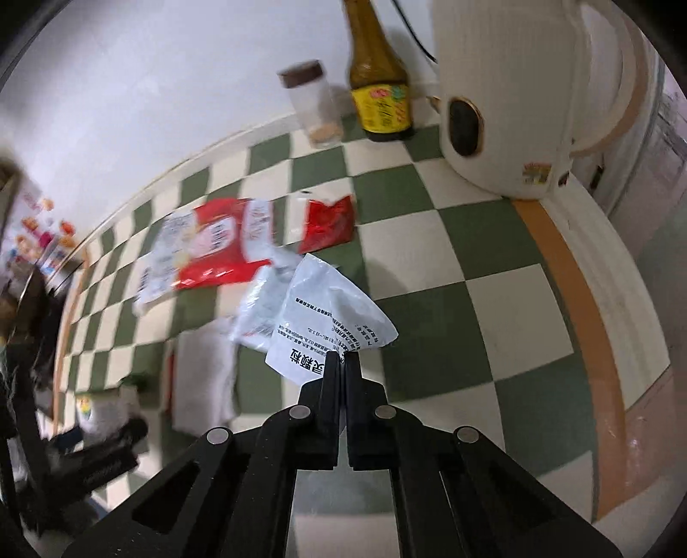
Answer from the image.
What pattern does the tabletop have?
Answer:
It has a checkerboard pattern of dark green and off-white squares.
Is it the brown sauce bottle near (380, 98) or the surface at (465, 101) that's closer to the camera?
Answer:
The surface at (465, 101)
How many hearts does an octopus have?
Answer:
Three hearts
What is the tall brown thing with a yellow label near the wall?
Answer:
It is a bottle.
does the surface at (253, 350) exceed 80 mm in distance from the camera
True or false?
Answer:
True
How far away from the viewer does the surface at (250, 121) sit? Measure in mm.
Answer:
299 mm
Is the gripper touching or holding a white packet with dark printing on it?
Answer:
Yes, a white packet with dark printing is at the gripper's tips.
